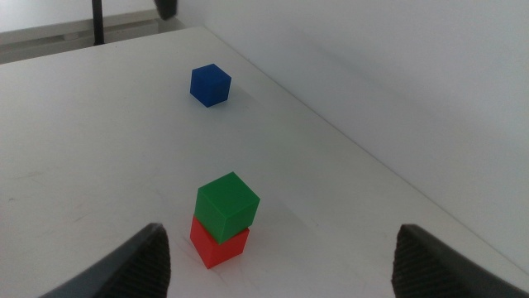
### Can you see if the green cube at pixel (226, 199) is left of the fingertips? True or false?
true

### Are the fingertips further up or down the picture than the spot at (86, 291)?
up

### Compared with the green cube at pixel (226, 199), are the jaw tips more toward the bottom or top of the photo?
bottom

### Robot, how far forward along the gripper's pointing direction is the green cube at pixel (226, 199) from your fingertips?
around 10.6 in

